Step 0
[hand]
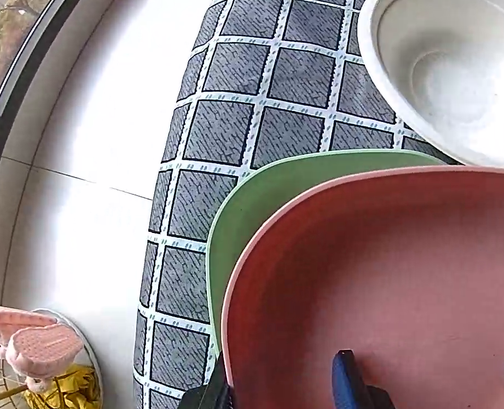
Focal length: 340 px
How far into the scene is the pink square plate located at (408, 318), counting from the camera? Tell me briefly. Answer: 0.123 metres from the camera.
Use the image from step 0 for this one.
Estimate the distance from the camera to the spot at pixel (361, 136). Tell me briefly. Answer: About 0.174 metres.
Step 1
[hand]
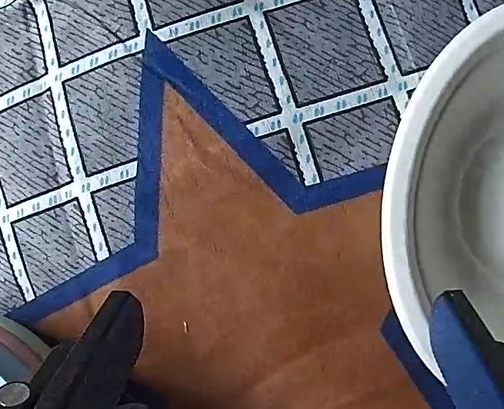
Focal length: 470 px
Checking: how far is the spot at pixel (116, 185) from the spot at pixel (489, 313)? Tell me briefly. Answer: It comes to 0.165 metres.
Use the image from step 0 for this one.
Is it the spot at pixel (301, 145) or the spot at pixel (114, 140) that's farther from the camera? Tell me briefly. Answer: The spot at pixel (114, 140) is the more distant one.
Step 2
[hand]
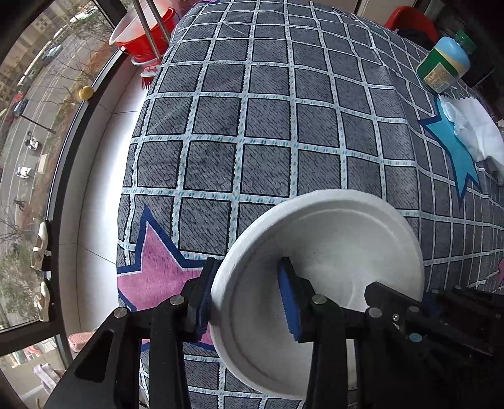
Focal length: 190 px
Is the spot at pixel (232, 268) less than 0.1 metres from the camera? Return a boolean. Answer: true
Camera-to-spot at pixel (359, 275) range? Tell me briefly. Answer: 0.112 metres.
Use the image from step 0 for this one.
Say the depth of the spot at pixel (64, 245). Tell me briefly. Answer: 0.850 metres or so.
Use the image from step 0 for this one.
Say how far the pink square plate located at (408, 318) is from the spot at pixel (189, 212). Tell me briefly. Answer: It's about 0.124 metres.
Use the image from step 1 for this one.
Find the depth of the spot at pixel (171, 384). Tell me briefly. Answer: The spot at pixel (171, 384) sits about 0.201 metres away.
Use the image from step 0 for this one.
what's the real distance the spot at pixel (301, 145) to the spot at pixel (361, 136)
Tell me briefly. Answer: roughly 0.032 metres
